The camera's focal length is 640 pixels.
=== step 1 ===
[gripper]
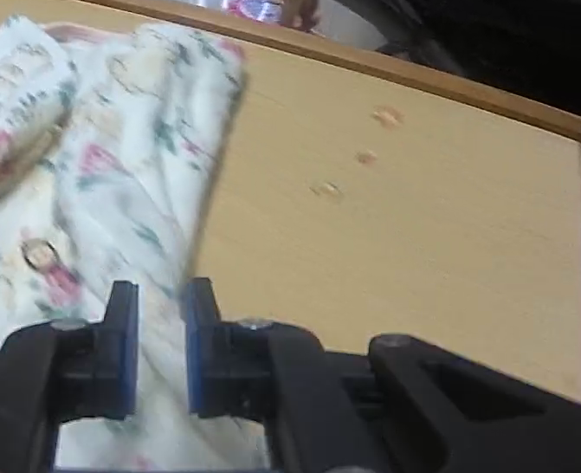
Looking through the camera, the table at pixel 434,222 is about 320 mm away.
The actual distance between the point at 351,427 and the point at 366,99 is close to 322 mm.
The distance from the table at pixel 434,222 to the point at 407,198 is 19 mm.
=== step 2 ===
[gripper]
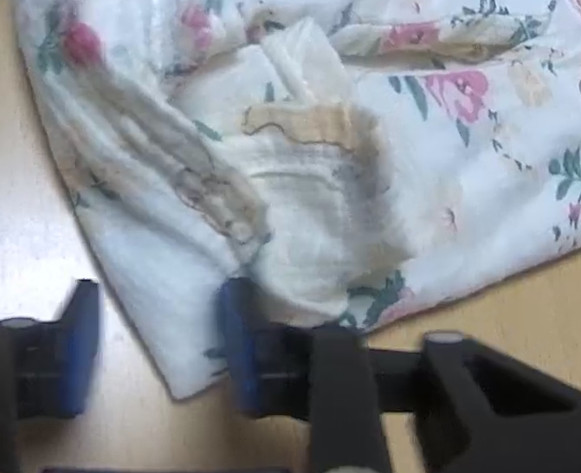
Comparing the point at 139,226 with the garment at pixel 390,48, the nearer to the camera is the point at 139,226.
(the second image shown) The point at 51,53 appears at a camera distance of 164 mm.
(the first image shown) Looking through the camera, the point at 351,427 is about 71 mm away.
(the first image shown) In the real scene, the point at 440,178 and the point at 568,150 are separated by 100 mm, point to point.
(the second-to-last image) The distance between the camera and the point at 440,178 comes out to 342 mm.
